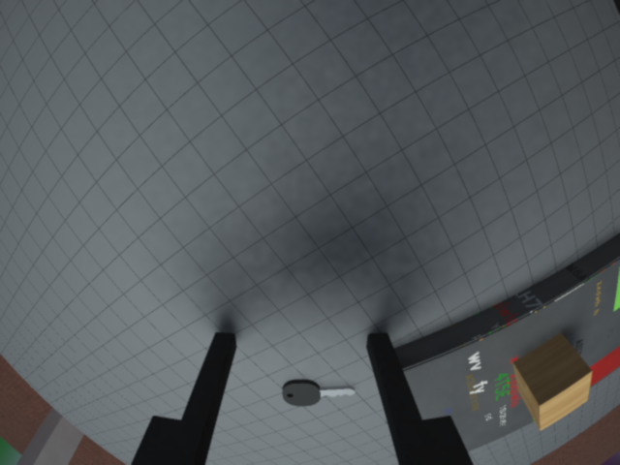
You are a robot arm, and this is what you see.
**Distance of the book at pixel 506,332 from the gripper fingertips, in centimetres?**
11.0 centimetres.

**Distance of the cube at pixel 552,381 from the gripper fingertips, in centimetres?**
14.1 centimetres.

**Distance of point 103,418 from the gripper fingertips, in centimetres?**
22.1 centimetres.

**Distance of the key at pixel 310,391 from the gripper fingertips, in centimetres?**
4.1 centimetres.

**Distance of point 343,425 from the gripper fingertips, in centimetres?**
9.0 centimetres.

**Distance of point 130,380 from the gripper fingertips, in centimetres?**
13.5 centimetres.

